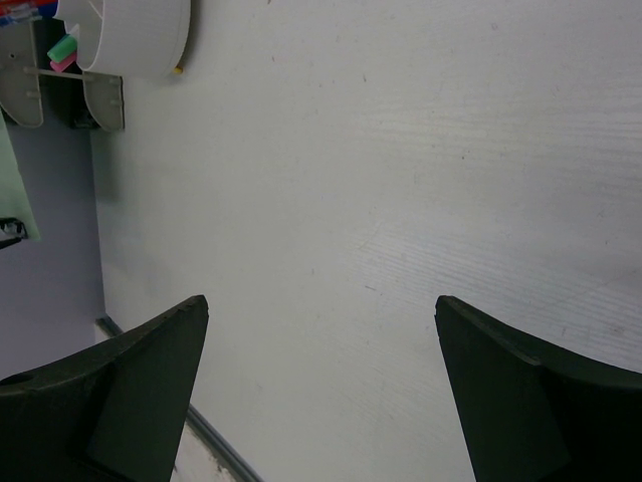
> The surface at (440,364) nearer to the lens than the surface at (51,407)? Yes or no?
No
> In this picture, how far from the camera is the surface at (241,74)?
Looks like 37 centimeters.
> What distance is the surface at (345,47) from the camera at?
Its depth is about 28 centimeters.
